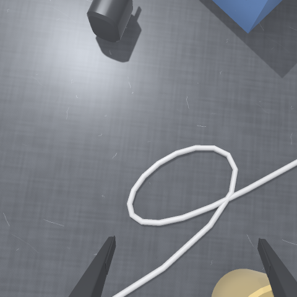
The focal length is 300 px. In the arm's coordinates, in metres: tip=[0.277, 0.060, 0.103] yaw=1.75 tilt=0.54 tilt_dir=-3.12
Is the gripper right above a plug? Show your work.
Plug: pixel (109, 18)
Where the gripper would land: (172, 224)
Offset right in the picture ≈ -0.053 m
Offset up in the picture ≈ 0.156 m
Picture right, in the arm's axes = (cos(yaw), sin(yaw)) = (cos(1.75), sin(1.75)) = (-0.178, 0.984)
Picture up, in the arm's axes = (-sin(yaw), cos(yaw)) = (-0.984, -0.178)
Move = offset right × picture right + offset up × picture up = -0.053 × (-0.178, 0.984) + 0.156 × (-0.984, -0.178) = (-0.144, -0.080) m
Goal = tip + move = (0.277, 0.060) + (-0.144, -0.080) = (0.133, -0.020) m
Length of the move = √((-0.144)² + (-0.080)²) = 0.165 m
Lined up (within 0.02 m)? 0.165 ≥ 0.02, so no
